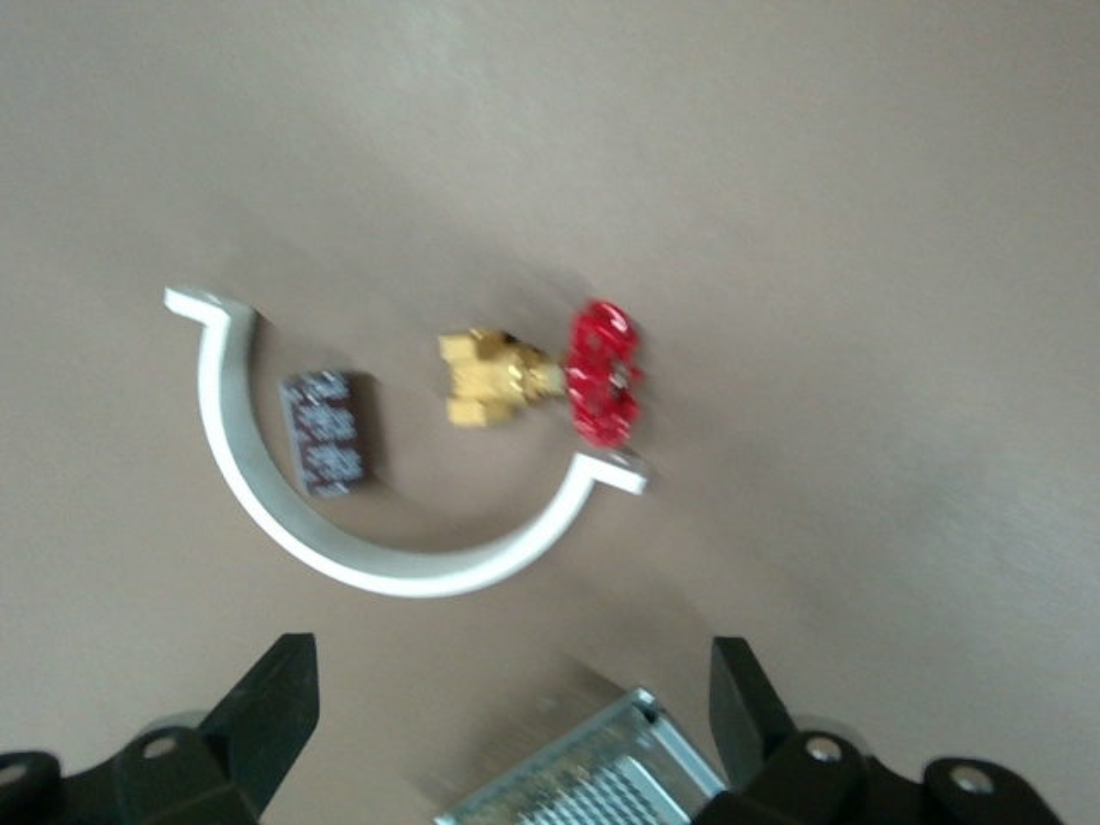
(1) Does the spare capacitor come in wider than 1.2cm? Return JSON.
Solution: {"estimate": true}
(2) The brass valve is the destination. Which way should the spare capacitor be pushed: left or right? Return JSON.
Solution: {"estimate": "right"}
